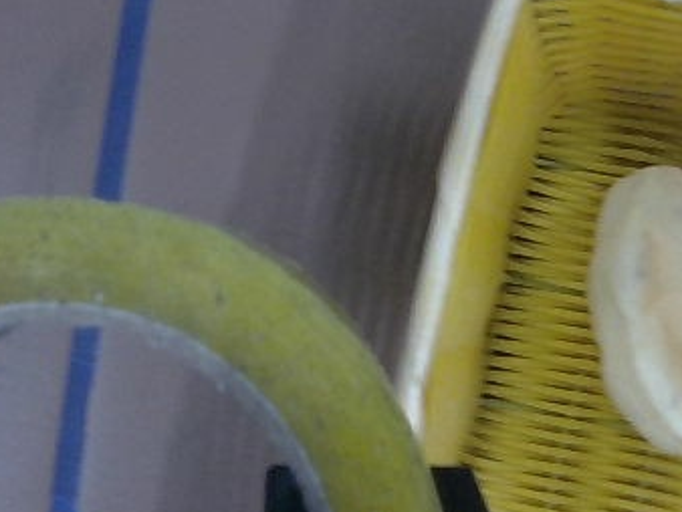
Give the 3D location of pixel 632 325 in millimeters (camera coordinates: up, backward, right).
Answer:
(-21, -298, 90)

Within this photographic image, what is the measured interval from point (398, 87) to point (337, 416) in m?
0.219

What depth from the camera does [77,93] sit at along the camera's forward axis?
0.325 m

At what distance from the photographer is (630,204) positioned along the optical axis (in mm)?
308

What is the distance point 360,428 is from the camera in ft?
0.431

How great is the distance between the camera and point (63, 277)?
129 mm

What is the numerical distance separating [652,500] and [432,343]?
12.8cm

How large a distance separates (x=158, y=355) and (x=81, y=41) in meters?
0.115

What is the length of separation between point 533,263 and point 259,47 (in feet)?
0.406

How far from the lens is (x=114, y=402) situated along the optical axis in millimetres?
337

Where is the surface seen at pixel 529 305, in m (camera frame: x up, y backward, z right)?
(-0.017, -0.337, 0.067)

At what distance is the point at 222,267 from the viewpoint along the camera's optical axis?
0.425ft

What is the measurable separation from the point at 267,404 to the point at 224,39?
0.725ft

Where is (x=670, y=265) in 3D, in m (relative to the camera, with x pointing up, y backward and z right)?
(-0.003, -0.302, 0.104)

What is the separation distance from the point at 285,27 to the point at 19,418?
0.556 feet

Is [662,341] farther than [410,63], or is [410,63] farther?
[410,63]

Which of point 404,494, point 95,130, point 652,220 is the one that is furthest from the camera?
point 95,130

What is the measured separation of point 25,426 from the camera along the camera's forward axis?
33.6cm

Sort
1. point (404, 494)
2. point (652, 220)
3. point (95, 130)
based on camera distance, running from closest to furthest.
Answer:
point (404, 494), point (652, 220), point (95, 130)

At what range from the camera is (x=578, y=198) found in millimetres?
334

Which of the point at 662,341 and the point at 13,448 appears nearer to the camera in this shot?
the point at 662,341

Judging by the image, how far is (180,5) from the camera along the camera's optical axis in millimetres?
324

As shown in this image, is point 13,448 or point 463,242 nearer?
point 463,242
